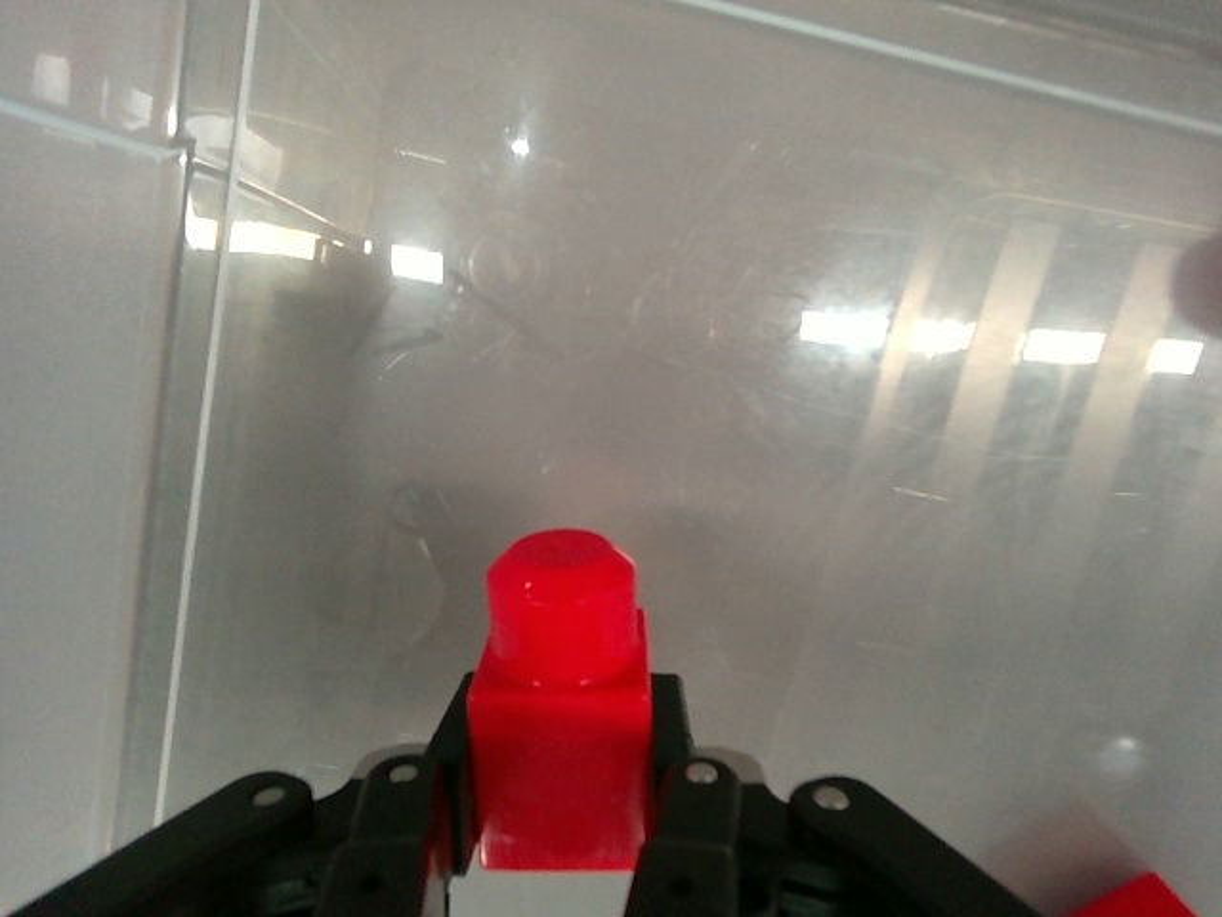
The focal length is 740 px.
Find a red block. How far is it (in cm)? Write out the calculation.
Position in the image: (558, 660)
Endpoints: (558, 530), (558, 870)
Size in pixels = 870 - 530 = 340 px
True size ~ 5.9 cm
Distance from the camera = focal length * true size / size in pixels = 740 * 5.9 / 340 = 12.8 cm
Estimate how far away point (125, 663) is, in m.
0.194
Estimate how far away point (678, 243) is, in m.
0.171
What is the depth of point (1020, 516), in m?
0.183
